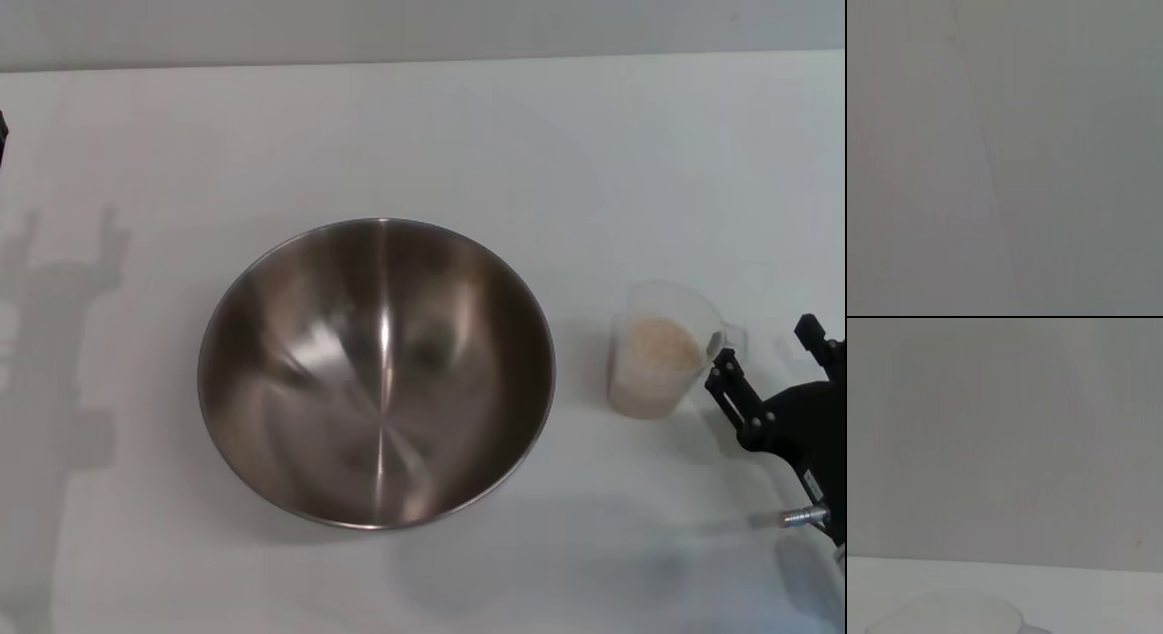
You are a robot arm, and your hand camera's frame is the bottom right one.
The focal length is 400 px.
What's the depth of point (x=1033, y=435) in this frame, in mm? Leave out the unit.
504
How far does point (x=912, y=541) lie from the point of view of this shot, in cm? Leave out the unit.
53.6
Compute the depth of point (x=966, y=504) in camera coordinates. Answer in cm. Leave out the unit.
52.3
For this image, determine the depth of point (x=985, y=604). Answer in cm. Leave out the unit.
41.0
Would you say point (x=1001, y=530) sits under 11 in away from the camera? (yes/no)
no
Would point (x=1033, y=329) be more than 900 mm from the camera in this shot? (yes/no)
no
